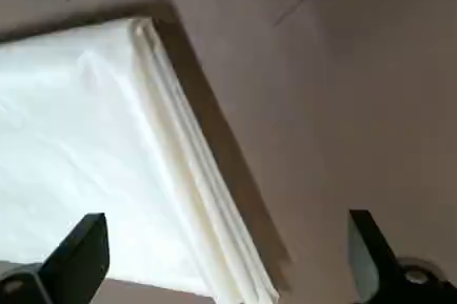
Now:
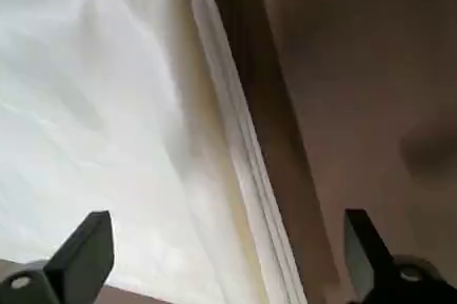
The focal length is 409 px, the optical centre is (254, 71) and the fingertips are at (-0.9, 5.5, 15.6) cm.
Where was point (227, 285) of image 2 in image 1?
[204, 269]
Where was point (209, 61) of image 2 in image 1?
[164, 97]
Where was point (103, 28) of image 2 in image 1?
[98, 78]
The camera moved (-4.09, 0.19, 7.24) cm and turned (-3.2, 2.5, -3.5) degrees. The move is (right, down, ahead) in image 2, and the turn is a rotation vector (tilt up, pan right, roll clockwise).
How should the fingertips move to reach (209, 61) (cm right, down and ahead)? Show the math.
Match in image 1: (164, 97)
Lens distortion: small
With the camera's turn undone = (164, 97) rotated by (3.2, -2.5, 3.5) degrees = (145, 68)
Disparity in x = 145 - 209 = -64 px
Pixels from centre = 145 - 254 = -109 px
Depth = (focal length * move right - pixels from centre * move ahead) / disparity = (409 * (-4.09) - (-109) * 7.24) / (-64) = (-1672.81 - (-789.16)) / (-64) = -883.65 / (-64) = 13.8 cm
Right of the camera = (x - centre x) * depth / focal length = (209 - 254) * 13.8 / 409 = -1.5 cm
Down from the camera = (y - centre y) * depth / focal length = (61 - 71) * 13.8 / 409 = -0.3 cm
From the fingertips = (right, down, depth) - fingertips = (-1.5, -0.3, 13.8) - (-0.9, 5.5, 15.6) = (-0.6, -5.8, -1.8) cm
Between the fingers? no
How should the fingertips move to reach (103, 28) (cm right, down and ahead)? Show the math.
Match in image 1: (98, 78)
Lens distortion: small, but the shift is too small to rely on once the turn is undone
Estimated depth: about 14.5 cm
Right of the camera = (x - centre x) * depth / focal length = (103 - 254) * 14.5 / 409 = -5.4 cm
Down from the camera = (y - centre y) * depth / focal length = (28 - 71) * 14.5 / 409 = -1.5 cm
From the fingertips = (right, down, depth) - fingertips = (-5.4, -1.5, 14.5) - (-0.9, 5.5, 15.6) = (-4.5, -7.0, -1.1) cm
Between the fingers? no
